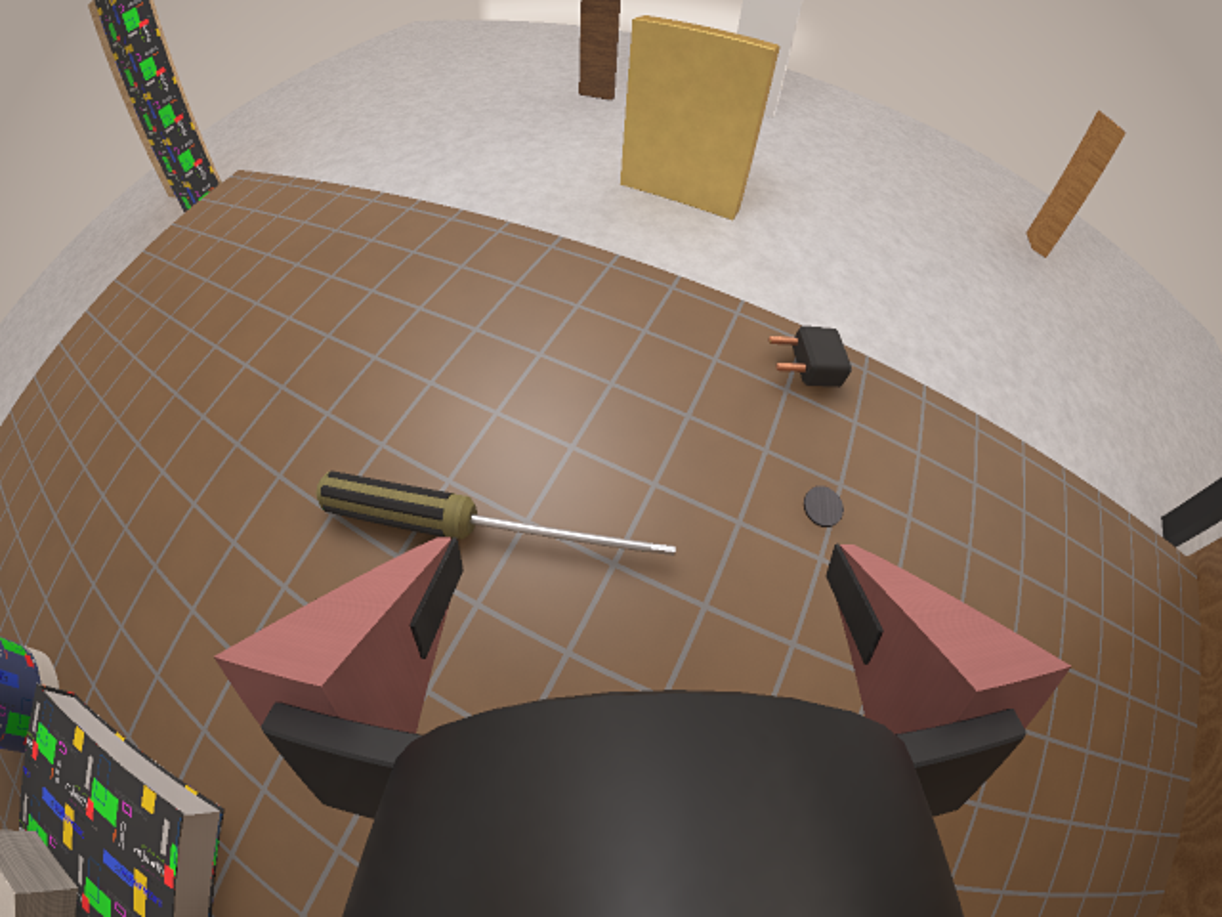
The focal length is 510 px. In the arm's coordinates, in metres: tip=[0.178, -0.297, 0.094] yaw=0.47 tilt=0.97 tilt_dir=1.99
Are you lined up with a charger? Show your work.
Charger: at (816, 356)
Going straight down, the gripper lands at: (619, 632)
Gap right in the picture ≈ 0.099 m
Gap up in the picture ≈ 0.135 m
Picture right, in the arm's axes = (cos(yaw), sin(yaw)) = (cos(0.47), sin(0.47)) = (0.892, 0.453)
Picture up, in the arm's axes = (-sin(yaw), cos(yaw)) = (-0.453, 0.892)
Move = gap right × picture right + gap up × picture up = 0.099 × (0.892, 0.453) + 0.135 × (-0.453, 0.892) = (0.027, 0.165) m
Target = tip + move = (0.178, -0.297) + (0.027, 0.165) = (0.205, -0.132) m
Distance to move = √(0.027² + 0.165²) = 0.167 m
Lined up (within 0.02 m)? 0.167 ≥ 0.02, so no
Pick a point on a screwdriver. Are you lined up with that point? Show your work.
Screwdriver: at (438, 512)
Going straight down, the gripper lands at: (619, 632)
Gap right in the picture ≈ -0.074 m
Gap up in the picture ≈ 0.039 m
Picture right, in the arm's axes = (cos(yaw), sin(yaw)) = (cos(0.47), sin(0.47)) = (0.892, 0.453)
Picture up, in the arm's axes = (-sin(yaw), cos(yaw)) = (-0.453, 0.892)
Move = gap right × picture right + gap up × picture up = -0.074 × (0.892, 0.453) + 0.039 × (-0.453, 0.892) = (-0.084, 0.001) m
Target = tip + move = (0.178, -0.297) + (-0.084, 0.001) = (0.094, -0.296) m
Distance to move = √((-0.084)² + 0.001²) = 0.084 m
Lined up (within 0.02 m)? 0.084 ≥ 0.02, so no
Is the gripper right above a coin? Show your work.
Coin: at (823, 507)
Going straight down, the gripper lands at: (619, 632)
Gap right in the picture ≈ 0.095 m
Gap up in the picture ≈ 0.057 m
Picture right, in the arm's axes = (cos(yaw), sin(yaw)) = (cos(0.47), sin(0.47)) = (0.892, 0.453)
Picture up, in the arm's axes = (-sin(yaw), cos(yaw)) = (-0.453, 0.892)
Move = gap right × picture right + gap up × picture up = 0.095 × (0.892, 0.453) + 0.057 × (-0.453, 0.892) = (0.059, 0.094) m
Target = tip + move = (0.178, -0.297) + (0.059, 0.094) = (0.237, -0.203) m
Distance to move = √(0.059² + 0.094²) = 0.111 m
Lined up (within 0.02 m)? 0.111 ≥ 0.02, so no
